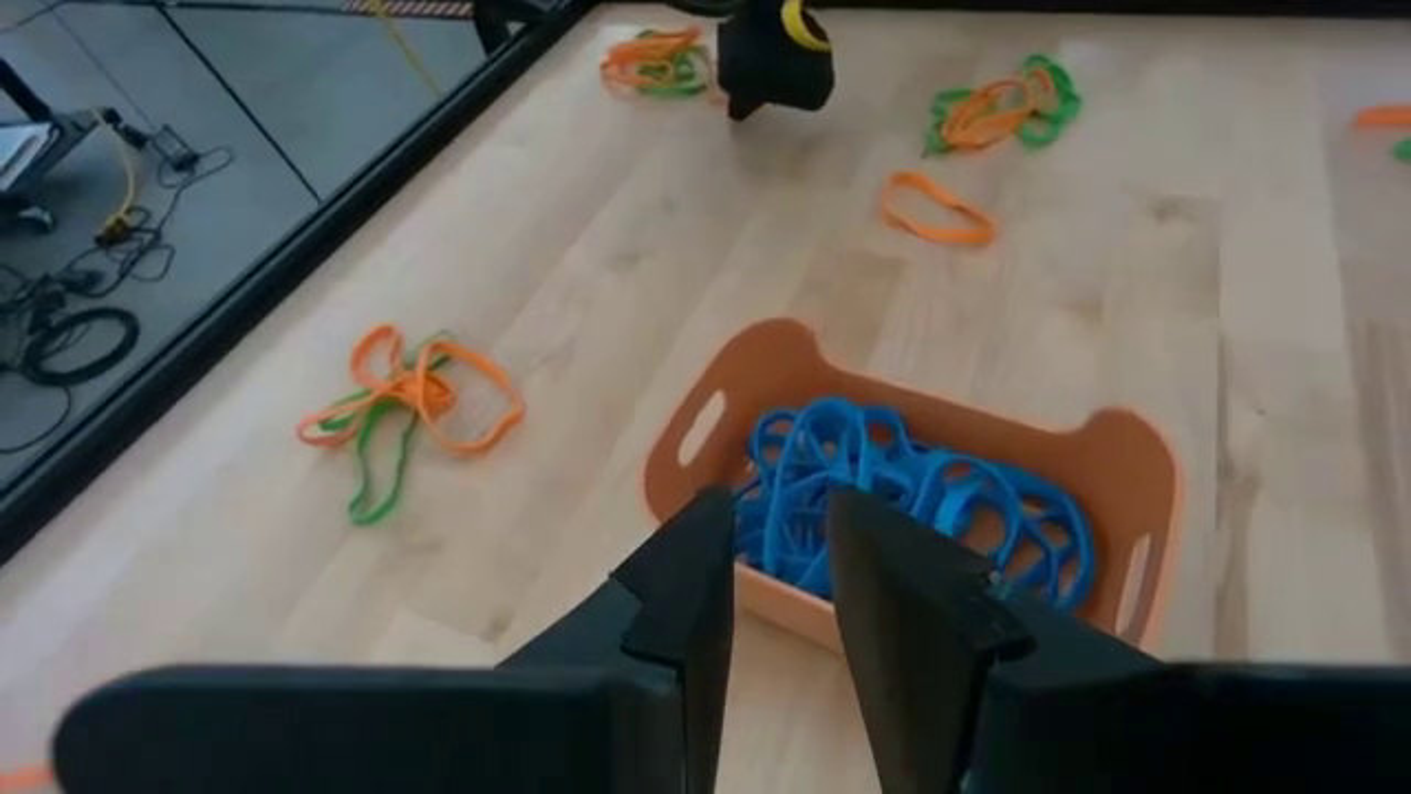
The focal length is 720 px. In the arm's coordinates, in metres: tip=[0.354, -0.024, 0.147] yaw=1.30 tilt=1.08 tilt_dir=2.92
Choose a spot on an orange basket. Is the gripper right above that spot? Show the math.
Orange basket: at (1110, 462)
Going straight down, the gripper lands at: (799, 788)
Error right in the image ~ 0.110 m
Error up in the image ~ 0.082 m
Image right, in the arm's axes = (cos(yaw), sin(yaw)) = (cos(1.30), sin(1.30)) = (0.267, 0.964)
Image up, in the arm's axes = (-sin(yaw), cos(yaw)) = (-0.964, 0.267)
Move = error right * image right + error up * image up = 0.110 * (0.267, 0.964) + 0.082 * (-0.964, 0.267) = (-0.050, 0.128) m
New position = tip + move = (0.354, -0.024) + (-0.050, 0.128) = (0.304, 0.104) m
Distance to move = sqrt((-0.050)**2 + 0.128**2) = 0.137 m
Lined up (within 0.02 m)? 0.137 >= 0.02, so no
